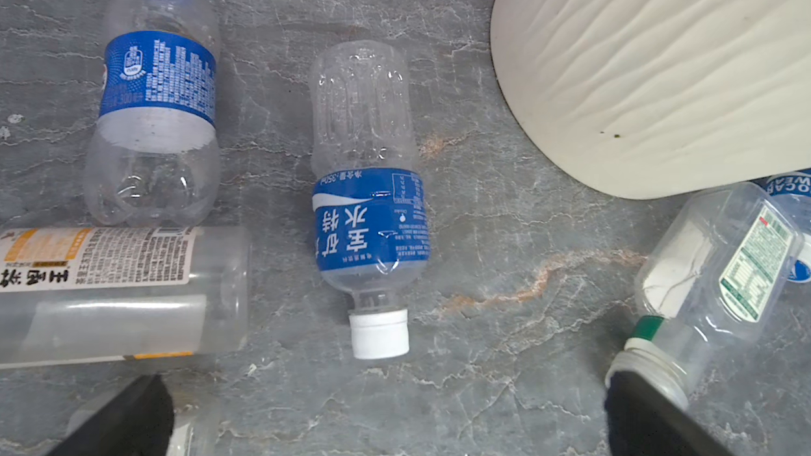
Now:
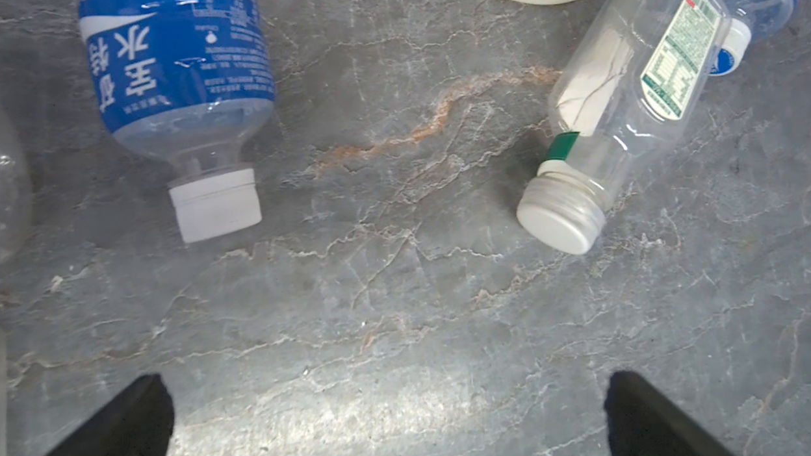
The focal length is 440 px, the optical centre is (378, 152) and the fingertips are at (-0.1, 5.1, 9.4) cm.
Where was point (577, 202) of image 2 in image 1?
[661, 381]
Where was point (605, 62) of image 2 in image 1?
[688, 259]
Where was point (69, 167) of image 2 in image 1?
[274, 283]
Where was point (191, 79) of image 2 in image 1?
[388, 245]
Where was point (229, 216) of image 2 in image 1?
[389, 345]
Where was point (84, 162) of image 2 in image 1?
[283, 281]
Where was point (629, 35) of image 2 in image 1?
[711, 234]
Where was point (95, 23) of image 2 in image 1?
[332, 199]
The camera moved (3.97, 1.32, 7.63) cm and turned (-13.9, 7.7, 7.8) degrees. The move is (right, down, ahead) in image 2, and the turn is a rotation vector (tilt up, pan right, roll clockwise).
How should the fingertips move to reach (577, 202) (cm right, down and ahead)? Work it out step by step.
Match in image 1: (661, 381)
Lens distortion: small, but non-square pixels can throw off triangulation
Depth by eye ≈ 21.6 cm
Right of the camera ≈ 9.8 cm
Down from the camera ≈ 2.3 cm
Offset = (right, down, depth) - fingertips = (9.8, 2.3, 21.6) - (-0.1, 5.1, 9.4) = (9.9, -2.8, 12.2) cm
Between the fingers? no
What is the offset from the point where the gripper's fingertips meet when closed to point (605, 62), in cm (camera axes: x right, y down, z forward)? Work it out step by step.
Match in image 1: (688, 259)
Lens distortion: small, but non-square pixels can throw off triangulation
Depth by eye ≈ 23.6 cm
Right of the camera ≈ 12.2 cm
Down from the camera ≈ -4.5 cm
Offset = (right, down, depth) - fingertips = (12.2, -4.5, 23.6) - (-0.1, 5.1, 9.4) = (12.3, -9.6, 14.2) cm
Between the fingers? no
